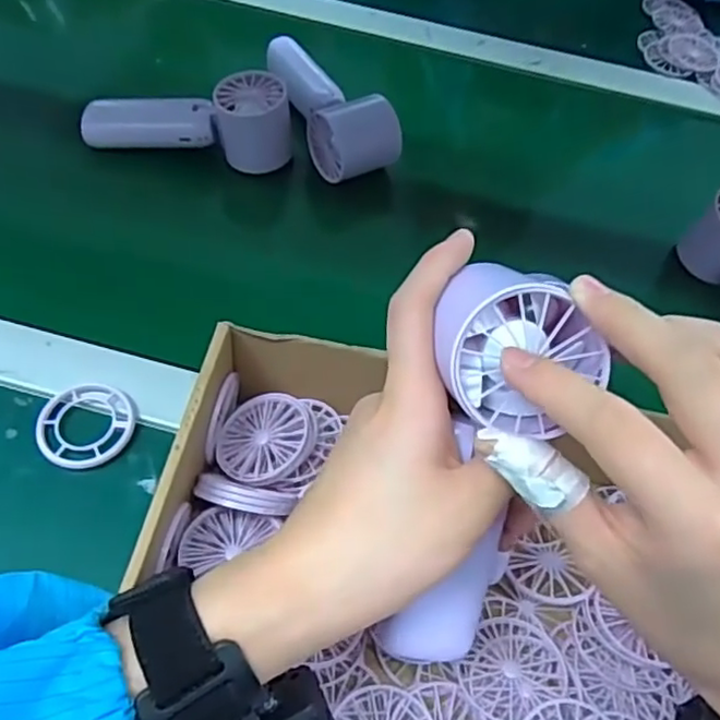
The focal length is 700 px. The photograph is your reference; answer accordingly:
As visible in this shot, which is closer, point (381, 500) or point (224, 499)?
point (381, 500)

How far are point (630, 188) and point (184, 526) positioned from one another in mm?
795

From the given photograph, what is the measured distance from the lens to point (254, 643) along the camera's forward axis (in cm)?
22.5

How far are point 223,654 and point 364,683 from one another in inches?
5.33

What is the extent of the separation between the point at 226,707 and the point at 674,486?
0.151m

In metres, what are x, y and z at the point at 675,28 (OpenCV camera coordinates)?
(0.321, -0.336, 0.711)

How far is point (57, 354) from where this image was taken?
438mm

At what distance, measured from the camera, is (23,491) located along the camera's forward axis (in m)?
0.390

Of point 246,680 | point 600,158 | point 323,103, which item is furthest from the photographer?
point 600,158

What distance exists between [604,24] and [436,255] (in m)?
0.614

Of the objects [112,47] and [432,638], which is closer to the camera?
[432,638]

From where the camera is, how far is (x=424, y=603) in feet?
0.924

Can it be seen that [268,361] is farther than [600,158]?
No

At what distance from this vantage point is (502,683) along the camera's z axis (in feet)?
1.083

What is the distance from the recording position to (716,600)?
0.197m

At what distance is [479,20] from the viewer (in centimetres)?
77.3

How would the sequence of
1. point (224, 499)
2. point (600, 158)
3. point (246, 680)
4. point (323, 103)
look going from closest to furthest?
point (246, 680) → point (224, 499) → point (323, 103) → point (600, 158)

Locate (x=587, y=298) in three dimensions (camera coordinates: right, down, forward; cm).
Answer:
(7.4, -2.0, 22.9)

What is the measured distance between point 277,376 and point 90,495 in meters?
0.124

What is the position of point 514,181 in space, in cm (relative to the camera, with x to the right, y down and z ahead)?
(22.0, -25.5, 99.8)

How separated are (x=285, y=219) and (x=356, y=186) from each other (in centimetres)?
6.8

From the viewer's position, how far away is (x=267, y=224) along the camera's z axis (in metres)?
0.599

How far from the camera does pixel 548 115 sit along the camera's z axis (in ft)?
3.134
